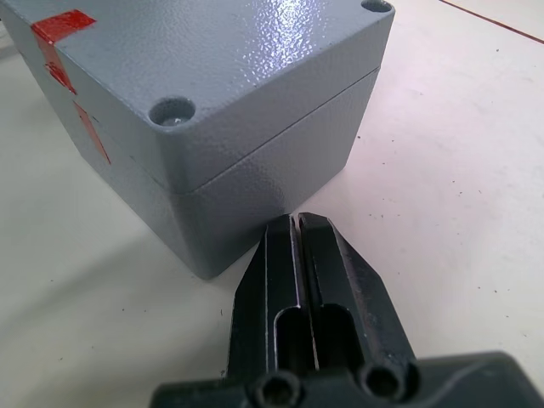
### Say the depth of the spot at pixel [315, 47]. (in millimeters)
That's 66 millimeters.

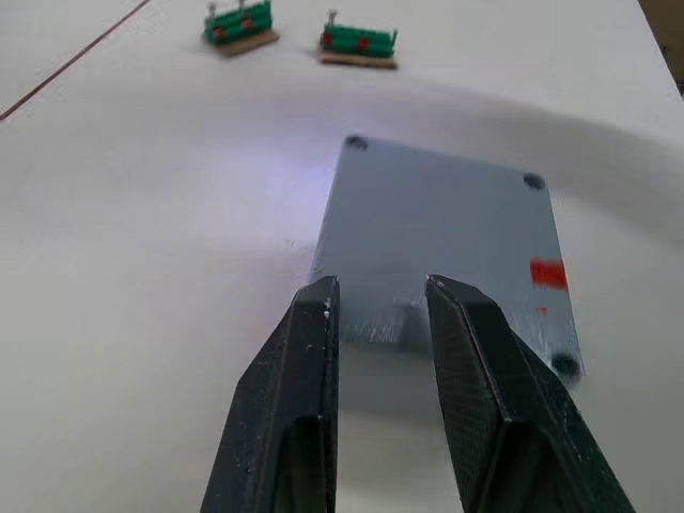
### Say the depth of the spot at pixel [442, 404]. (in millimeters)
That's 85 millimeters.

